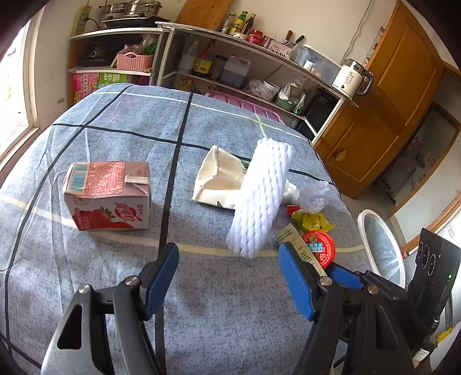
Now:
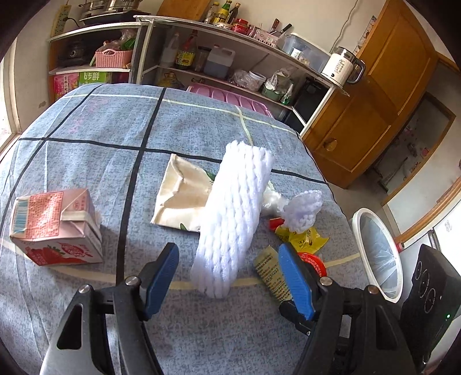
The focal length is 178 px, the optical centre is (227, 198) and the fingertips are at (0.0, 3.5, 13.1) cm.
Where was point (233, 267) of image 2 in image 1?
[257, 239]
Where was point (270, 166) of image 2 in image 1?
[291, 157]
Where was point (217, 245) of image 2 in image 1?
[244, 220]
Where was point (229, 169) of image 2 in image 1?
[260, 158]
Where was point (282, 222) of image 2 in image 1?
[298, 207]
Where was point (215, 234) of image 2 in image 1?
[243, 213]
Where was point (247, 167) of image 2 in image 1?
[275, 156]
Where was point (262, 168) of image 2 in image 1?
[285, 158]
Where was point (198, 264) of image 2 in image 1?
[230, 235]
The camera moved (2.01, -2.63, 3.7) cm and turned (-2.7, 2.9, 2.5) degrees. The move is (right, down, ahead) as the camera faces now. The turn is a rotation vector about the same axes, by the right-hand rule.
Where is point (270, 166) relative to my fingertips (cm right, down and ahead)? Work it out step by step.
In image 1: (291, 157)
Lens distortion: too large to triangulate
Estimated depth ≈ 12.2 cm
Right of the camera = (x - centre x) * depth / focal length = (270 - 227) * 12.2 / 178 = 2.9 cm
Down from the camera = (y - centre y) * depth / focal length = (166 - 198) * 12.2 / 178 = -2.2 cm
Offset = (right, down, depth) - fingertips = (2.9, -2.2, 12.2) - (0.0, 3.5, 13.1) = (2.9, -5.7, -0.9) cm
Between the fingers? no
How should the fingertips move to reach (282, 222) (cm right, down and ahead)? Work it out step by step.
In image 1: (298, 207)
Lens distortion: small
Without the rotation = (298, 207) rotated by (2.7, -2.9, -2.5) degrees = (288, 196)
Disparity in y = 196 - 222 = -26 px
Pixels from centre = 196 - 198 = -2 px
Depth = (focal length * move down - pixels from centre * move ahead) / disparity = (178 * (-2.63) - (-2) * 3.7) / (-26) = (-468.14 - (-7.4)) / (-26) = -460.74 / (-26) = 17.7 cm
Right of the camera ≈ 5.7 cm
Down from the camera ≈ 2.5 cm
Offset = (right, down, depth) - fingertips = (5.7, 2.5, 17.7) - (0.0, 3.5, 13.1) = (5.7, -1.0, 4.6) cm
Between the fingers? no
